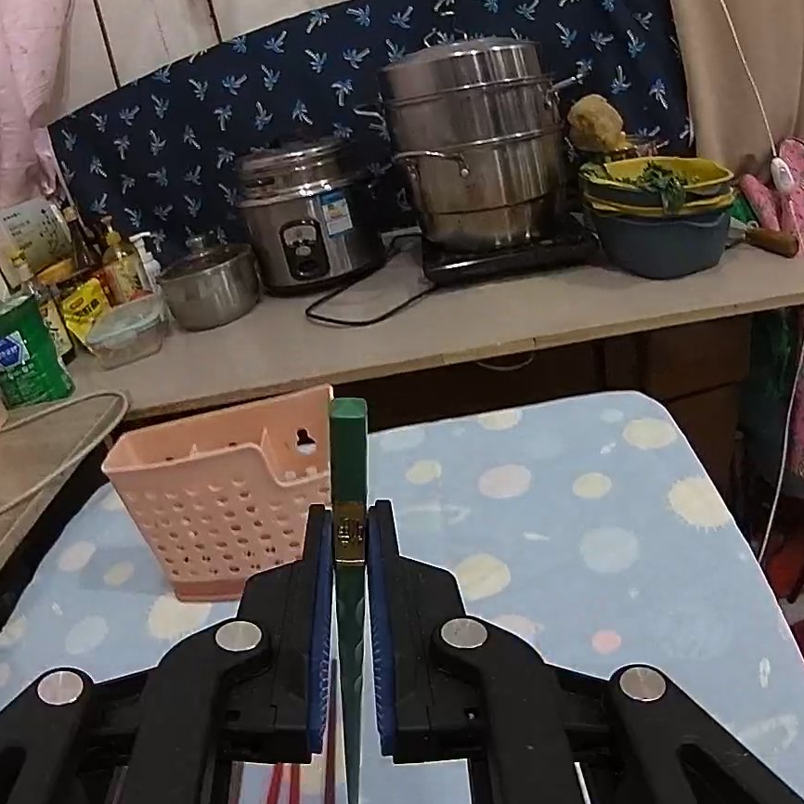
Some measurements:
### Range to the pink perforated plastic utensil holder? (Unit: centimetres) Just the number.
41.1

### 10 centimeters of clearance, enough for the small pot at (211, 288)? True or false?
False

### If I drew a straight line from the small pot at (211, 288) to the pink perforated plastic utensil holder at (216, 488), how long would it be? (Unit: centimetres) Just the number.
63.8

